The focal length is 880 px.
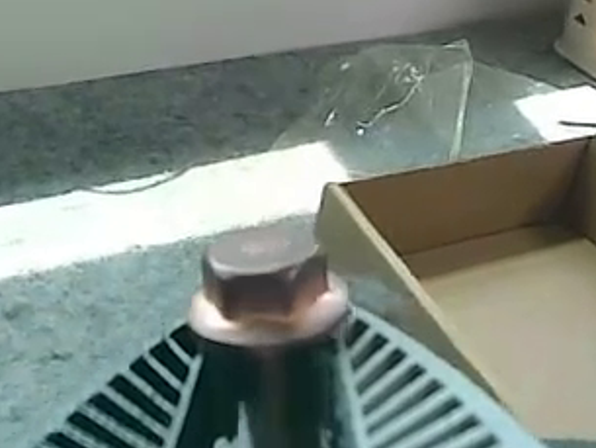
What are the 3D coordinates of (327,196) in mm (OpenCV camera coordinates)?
(12, -11, 358)

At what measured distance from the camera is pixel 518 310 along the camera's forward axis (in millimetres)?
389

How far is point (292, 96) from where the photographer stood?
52.3cm

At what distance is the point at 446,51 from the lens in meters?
0.509

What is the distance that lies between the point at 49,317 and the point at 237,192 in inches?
4.76

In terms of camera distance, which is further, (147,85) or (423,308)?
(147,85)

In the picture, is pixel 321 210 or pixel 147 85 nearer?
pixel 321 210

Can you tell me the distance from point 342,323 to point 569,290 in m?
0.316

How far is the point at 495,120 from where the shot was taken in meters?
0.523

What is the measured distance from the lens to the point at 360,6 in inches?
23.09

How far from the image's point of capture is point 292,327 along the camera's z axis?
109 millimetres

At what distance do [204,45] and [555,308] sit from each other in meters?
0.269

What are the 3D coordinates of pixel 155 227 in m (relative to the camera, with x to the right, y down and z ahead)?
(-0.066, 0.002, 0.407)

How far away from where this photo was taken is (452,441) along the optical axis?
91mm

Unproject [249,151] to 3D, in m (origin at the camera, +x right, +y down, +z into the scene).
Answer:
(-0.026, -0.039, 0.468)

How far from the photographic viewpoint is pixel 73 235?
39.5 cm

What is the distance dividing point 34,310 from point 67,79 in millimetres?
192

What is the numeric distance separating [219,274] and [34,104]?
40.2cm

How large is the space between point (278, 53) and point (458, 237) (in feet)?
0.681

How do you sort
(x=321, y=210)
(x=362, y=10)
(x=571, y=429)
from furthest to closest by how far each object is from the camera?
(x=362, y=10) → (x=321, y=210) → (x=571, y=429)

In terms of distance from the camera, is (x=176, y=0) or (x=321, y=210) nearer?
(x=321, y=210)

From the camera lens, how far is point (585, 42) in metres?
0.612

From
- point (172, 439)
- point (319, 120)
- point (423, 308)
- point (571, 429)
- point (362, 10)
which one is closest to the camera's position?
point (172, 439)
